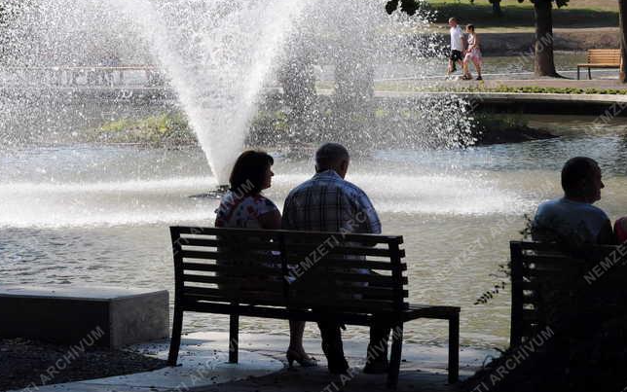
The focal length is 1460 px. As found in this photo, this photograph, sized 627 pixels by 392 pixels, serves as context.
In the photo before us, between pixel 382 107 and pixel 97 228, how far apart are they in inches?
479

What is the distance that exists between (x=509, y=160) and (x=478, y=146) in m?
2.63

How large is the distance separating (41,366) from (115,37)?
16525 mm

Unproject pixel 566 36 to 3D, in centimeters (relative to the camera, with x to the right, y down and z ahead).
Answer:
(1128, -713, 6491)

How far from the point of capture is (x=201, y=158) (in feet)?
75.5

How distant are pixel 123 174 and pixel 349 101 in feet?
18.9

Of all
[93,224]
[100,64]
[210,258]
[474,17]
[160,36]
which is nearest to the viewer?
[210,258]

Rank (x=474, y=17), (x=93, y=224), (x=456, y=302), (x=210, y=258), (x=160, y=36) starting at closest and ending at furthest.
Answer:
(x=210, y=258), (x=456, y=302), (x=93, y=224), (x=160, y=36), (x=474, y=17)

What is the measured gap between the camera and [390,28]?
1006 inches

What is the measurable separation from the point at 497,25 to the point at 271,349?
62.7 metres

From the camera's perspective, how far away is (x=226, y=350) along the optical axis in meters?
8.83

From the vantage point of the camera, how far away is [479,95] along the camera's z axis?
101ft

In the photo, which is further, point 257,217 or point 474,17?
point 474,17

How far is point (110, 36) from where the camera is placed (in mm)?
24197

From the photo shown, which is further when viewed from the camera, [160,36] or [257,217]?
[160,36]

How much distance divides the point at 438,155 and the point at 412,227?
8.28m

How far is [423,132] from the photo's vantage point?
2499cm

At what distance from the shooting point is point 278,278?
798cm

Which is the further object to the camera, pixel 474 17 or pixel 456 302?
pixel 474 17

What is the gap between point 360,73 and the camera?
25342 mm

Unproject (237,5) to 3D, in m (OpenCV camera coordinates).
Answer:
(-1.19, -2.97, 22.67)

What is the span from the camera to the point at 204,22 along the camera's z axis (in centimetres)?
2206

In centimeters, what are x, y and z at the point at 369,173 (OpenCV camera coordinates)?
(78, -31, 2026)
